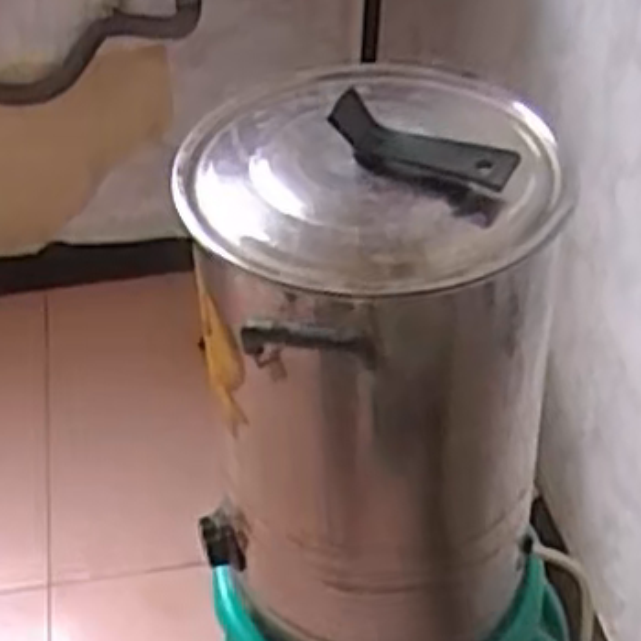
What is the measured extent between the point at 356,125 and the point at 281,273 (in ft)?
0.407

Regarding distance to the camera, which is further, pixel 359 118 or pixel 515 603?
pixel 515 603

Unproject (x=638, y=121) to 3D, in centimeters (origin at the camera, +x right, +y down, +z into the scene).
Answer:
(28.4, -18.1, 109.0)

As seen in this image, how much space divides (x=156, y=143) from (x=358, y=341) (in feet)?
3.849

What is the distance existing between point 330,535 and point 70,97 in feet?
3.447

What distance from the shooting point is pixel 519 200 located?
2.461 feet

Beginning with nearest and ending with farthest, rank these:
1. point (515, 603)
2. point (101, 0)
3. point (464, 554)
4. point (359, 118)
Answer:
point (359, 118) → point (464, 554) → point (515, 603) → point (101, 0)

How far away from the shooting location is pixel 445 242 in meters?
0.707

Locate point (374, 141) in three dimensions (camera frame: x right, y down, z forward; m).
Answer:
(0.034, -0.114, 0.752)

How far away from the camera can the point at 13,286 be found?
1989mm

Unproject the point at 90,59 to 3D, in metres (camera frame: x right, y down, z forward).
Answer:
(-0.336, -0.382, 1.671)

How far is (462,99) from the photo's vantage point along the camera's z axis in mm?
817

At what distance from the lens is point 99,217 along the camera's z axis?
187.8 centimetres

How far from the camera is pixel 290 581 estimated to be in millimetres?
908

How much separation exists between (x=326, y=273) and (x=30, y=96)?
1144mm

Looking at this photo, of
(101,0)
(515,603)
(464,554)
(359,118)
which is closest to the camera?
(359,118)

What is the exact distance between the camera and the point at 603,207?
118.4 cm

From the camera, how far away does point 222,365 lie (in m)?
0.796

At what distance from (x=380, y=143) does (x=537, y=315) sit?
14.8 centimetres

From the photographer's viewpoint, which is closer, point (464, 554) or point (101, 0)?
point (464, 554)

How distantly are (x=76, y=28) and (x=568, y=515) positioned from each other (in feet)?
3.051

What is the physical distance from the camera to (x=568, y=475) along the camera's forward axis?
1.445m
